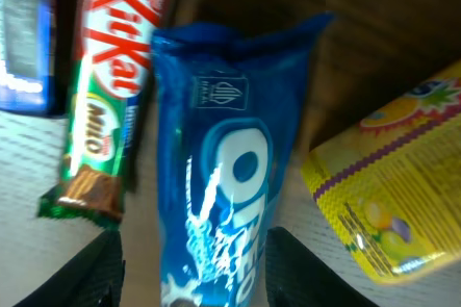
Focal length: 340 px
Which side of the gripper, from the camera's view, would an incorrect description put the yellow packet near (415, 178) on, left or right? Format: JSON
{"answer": "left"}
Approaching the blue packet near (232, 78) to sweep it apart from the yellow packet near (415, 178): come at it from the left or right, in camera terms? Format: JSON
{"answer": "right"}
